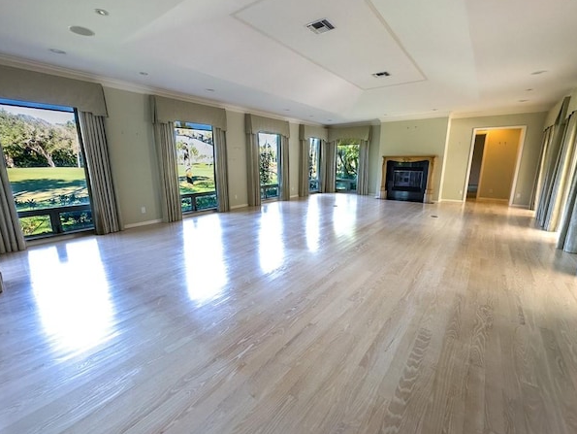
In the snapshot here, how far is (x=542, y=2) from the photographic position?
2.32m

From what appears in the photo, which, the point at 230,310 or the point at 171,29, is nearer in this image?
the point at 230,310

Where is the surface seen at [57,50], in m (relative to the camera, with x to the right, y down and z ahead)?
(-2.95, -2.12, 3.37)

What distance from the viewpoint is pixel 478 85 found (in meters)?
4.89

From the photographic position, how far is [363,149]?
9399 millimetres

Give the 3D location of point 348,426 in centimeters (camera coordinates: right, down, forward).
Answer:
(29, 103, 125)

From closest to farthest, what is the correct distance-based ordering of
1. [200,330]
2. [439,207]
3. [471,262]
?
[200,330] < [471,262] < [439,207]

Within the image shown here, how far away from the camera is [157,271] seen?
3088 millimetres

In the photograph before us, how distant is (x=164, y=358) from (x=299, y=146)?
8216 mm

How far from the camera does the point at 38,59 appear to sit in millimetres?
3638

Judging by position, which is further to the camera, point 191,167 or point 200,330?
point 191,167

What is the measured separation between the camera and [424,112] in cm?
764

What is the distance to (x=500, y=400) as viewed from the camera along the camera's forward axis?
1384mm

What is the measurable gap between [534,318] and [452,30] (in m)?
3.02

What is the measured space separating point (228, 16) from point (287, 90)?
2.53 meters

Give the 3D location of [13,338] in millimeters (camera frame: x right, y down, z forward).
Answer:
(-2030, 895, 1920)

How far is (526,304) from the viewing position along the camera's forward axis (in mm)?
2329

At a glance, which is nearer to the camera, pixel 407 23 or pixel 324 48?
pixel 407 23

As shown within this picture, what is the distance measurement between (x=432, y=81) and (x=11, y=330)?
6.43 meters

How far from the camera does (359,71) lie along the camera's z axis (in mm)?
4362

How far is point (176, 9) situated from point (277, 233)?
10.8 ft

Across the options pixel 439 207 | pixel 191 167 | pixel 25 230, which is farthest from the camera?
pixel 439 207

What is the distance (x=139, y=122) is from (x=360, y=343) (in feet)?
17.9
